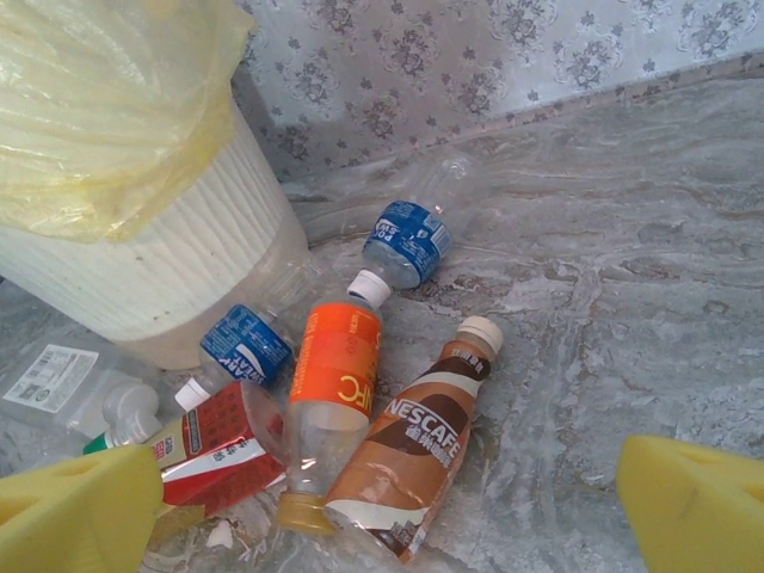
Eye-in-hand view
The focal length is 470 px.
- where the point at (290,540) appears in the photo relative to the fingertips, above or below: below
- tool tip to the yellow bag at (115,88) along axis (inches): 8.4
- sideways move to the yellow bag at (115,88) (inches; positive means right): -5.9
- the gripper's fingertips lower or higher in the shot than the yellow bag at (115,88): lower
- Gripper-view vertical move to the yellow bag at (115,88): up
